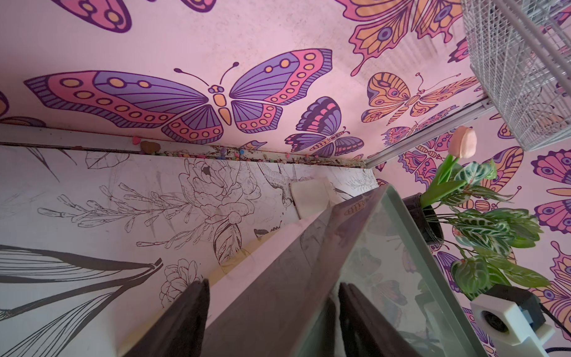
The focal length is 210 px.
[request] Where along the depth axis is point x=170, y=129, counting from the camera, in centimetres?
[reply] 28.7 centimetres or so.
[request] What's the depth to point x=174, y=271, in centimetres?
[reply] Point x=174, y=271 sits about 24.0 centimetres away.
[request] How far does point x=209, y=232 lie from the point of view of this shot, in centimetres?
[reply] Point x=209, y=232 sits about 28.7 centimetres away.
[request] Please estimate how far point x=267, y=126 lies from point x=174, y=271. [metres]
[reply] roughly 0.249 metres
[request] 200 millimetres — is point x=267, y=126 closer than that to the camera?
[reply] No
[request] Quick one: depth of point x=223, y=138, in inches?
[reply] Depth: 13.8 inches.
